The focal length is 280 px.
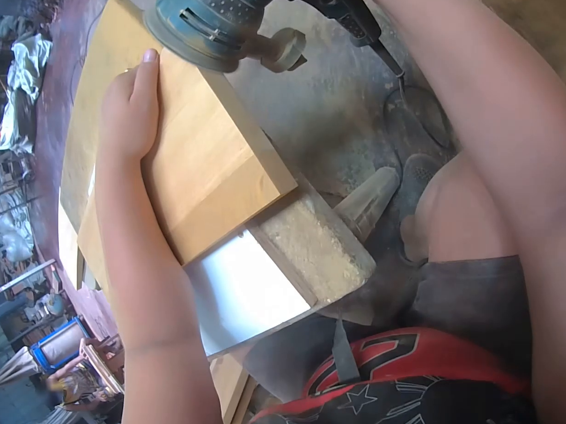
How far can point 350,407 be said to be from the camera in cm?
20.8

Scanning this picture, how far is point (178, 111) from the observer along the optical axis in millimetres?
250

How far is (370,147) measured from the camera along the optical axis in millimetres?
704

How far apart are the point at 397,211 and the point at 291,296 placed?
20.77 inches

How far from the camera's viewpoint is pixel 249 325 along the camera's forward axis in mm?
348

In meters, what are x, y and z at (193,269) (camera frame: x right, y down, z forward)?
(-0.121, 0.077, 0.363)

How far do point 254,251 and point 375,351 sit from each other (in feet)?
0.615

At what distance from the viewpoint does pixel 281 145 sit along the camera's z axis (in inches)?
32.13

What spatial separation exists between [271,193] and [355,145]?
1.837 feet

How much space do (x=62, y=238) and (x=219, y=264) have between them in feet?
3.210

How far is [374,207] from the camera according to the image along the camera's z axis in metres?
0.426

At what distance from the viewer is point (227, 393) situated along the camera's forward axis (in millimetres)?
738

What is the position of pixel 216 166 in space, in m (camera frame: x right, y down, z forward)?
(-0.060, -0.042, 0.249)

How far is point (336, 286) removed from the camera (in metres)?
0.287

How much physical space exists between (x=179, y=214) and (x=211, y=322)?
7.08 inches

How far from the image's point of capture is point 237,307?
347 millimetres

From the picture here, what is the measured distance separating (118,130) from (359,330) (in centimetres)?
54.5

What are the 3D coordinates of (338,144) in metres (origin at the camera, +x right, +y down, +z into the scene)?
(0.150, -0.184, 0.742)
